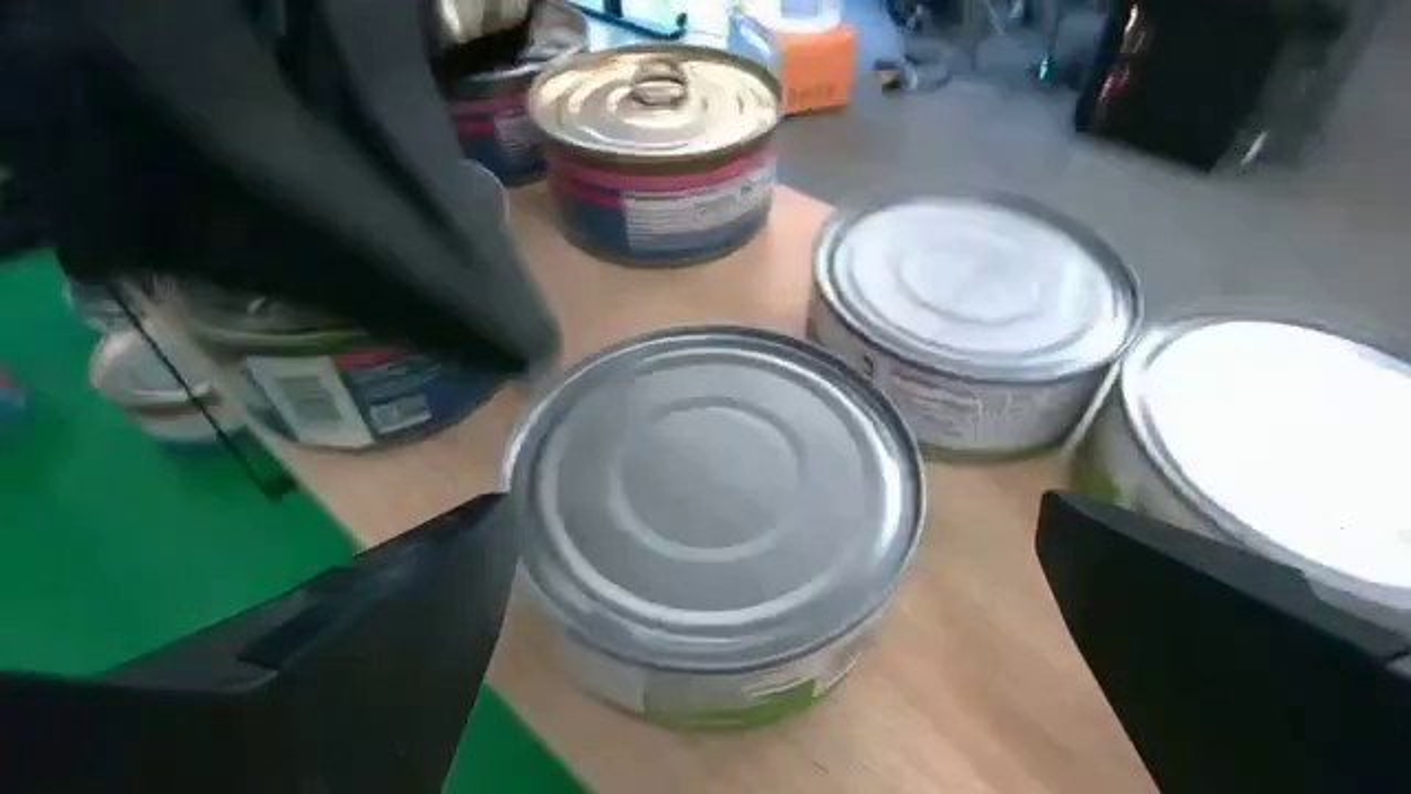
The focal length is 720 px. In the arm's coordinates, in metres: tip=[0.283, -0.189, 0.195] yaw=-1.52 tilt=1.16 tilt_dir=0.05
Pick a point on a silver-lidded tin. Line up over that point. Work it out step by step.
Silver-lidded tin: pixel (717, 508)
Going straight down, the gripper lands at: (782, 585)
Offset right in the picture ≈ -0.011 m
Offset up in the picture ≈ 0.016 m
Picture right, in the arm's axes = (cos(yaw), sin(yaw)) = (cos(-1.52), sin(-1.52)) = (0.051, -0.999)
Picture up, in the arm's axes = (-sin(yaw), cos(yaw)) = (0.999, 0.051)
Move = offset right × picture right + offset up × picture up = -0.011 × (0.051, -0.999) + 0.016 × (0.999, 0.051) = (0.015, 0.012) m
Target = tip + move = (0.283, -0.189) + (0.015, 0.012) = (0.298, -0.177) m
Distance to move = √(0.015² + 0.012²) = 0.019 m
Lined up already (within 0.02 m)? 0.019 < 0.02, so yes
